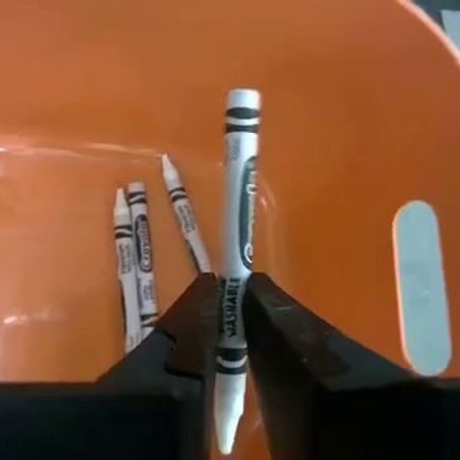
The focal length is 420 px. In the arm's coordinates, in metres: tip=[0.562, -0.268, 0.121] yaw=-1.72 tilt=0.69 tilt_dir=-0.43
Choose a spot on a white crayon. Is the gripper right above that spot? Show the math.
White crayon: at (237, 217)
Going straight down, the gripper lands at: (174, 325)
Gap right in the picture ≈ -0.005 m, ignoring height (the point only appears right of the landing spot because of the viewpoint)
Gap up in the picture ≈ 0.018 m
Picture right, in the arm's axes = (cos(yaw), sin(yaw)) = (cos(-1.72), sin(-1.72)) = (-0.149, -0.989)
Picture up, in the arm's axes = (-sin(yaw), cos(yaw)) = (0.989, -0.149)
Move = gap right × picture right + gap up × picture up = -0.005 × (-0.149, -0.989) + 0.018 × (0.989, -0.149) = (0.019, 0.002) m
New position = tip + move = (0.562, -0.268) + (0.019, 0.002) = (0.581, -0.266) m
Length of the move = √(0.019² + 0.002²) = 0.019 m
Lined up (within 0.02 m)? 0.019 < 0.02, so yes
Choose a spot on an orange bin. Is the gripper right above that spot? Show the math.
Orange bin: at (458, 116)
Going straight down, the gripper lands at: (174, 325)
Gap right in the picture ≈ 0.075 m
Gap up in the picture ≈ 0.061 m
Picture right, in the arm's axes = (cos(yaw), sin(yaw)) = (cos(-1.72), sin(-1.72)) = (-0.149, -0.989)
Picture up, in the arm's axes = (-sin(yaw), cos(yaw)) = (0.989, -0.149)
Move = gap right × picture right + gap up × picture up = 0.075 × (-0.149, -0.989) + 0.061 × (0.989, -0.149) = (0.049, -0.083) m
New position = tip + move = (0.562, -0.268) + (0.049, -0.083) = (0.611, -0.351) m
Length of the move = √(0.049² + (-0.083)²) = 0.096 m
Lined up (within 0.02 m)? 0.096 ≥ 0.02, so no
